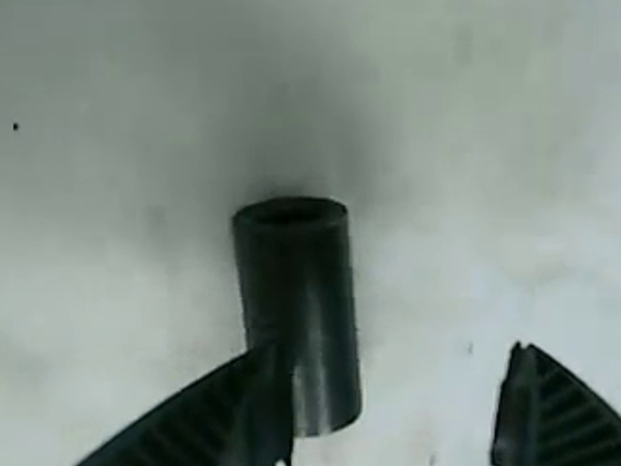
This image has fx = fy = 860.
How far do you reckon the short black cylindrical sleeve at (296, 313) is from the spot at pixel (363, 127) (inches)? Around 1.3 inches
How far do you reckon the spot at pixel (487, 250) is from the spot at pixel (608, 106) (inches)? Around 1.2 inches
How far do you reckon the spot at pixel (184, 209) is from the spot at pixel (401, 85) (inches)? Around 1.5 inches
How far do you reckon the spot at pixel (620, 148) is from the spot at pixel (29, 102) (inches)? Around 3.8 inches
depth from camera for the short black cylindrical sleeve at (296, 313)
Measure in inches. Around 5.0 inches
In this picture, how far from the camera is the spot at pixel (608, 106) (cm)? Around 14.5 centimeters
